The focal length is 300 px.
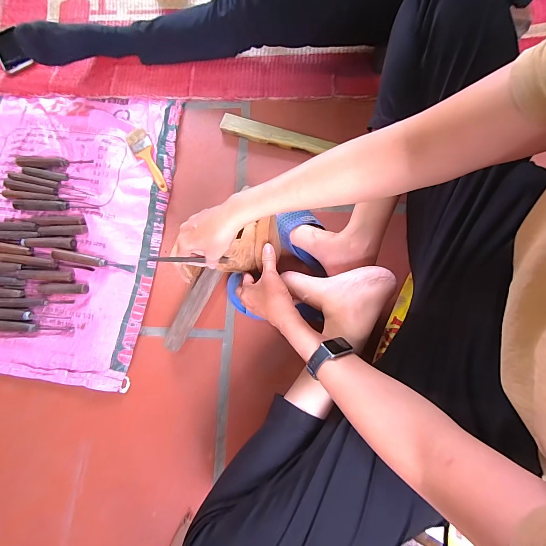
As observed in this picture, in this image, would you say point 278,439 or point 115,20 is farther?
point 115,20

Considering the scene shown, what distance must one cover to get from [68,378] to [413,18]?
0.782m

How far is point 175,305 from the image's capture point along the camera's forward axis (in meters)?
0.605

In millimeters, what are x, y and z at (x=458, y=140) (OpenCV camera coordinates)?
(157, -113, 256)

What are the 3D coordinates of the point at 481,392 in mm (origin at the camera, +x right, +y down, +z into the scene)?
(209, 119, 303)

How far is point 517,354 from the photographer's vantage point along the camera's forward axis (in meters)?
0.252

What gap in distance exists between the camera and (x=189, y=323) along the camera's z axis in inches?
21.57

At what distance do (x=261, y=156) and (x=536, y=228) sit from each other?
524mm

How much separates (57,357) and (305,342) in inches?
19.09

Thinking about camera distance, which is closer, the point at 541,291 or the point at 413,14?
the point at 541,291

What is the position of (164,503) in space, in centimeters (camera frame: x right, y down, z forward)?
(-18.2, 38.5, 50.5)

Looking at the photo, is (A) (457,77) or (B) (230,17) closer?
(A) (457,77)

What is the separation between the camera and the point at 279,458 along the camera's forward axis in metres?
0.367

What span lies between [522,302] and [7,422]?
795mm

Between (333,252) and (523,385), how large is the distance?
0.301 meters

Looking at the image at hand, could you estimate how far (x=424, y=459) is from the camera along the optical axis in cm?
28.5

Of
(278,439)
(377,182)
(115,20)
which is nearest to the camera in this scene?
(377,182)

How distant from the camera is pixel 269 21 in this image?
60.6 centimetres

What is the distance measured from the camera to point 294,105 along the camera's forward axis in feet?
2.222

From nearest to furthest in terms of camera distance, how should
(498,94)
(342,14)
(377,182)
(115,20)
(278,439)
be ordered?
(498,94)
(377,182)
(278,439)
(342,14)
(115,20)

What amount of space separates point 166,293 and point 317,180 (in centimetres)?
39.8

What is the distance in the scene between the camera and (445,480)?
0.260 metres

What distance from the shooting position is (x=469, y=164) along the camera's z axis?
0.894ft
